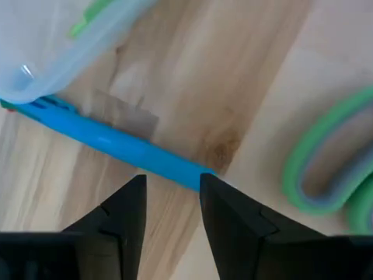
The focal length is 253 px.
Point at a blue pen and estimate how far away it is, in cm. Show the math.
Pixel: (104, 141)
Opposite edges: (95, 149), (106, 125)
Span in pixels = √((106 − 95)² + (149 − 125)²) = 26 px
True span ≈ 1.4 cm
Distance from the camera = focal length × true span ÷ span in pixels = 253 × 1.4 ÷ 26 = 13.6 cm
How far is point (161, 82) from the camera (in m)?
0.135
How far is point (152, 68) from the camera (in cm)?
13.5
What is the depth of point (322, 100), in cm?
12.2
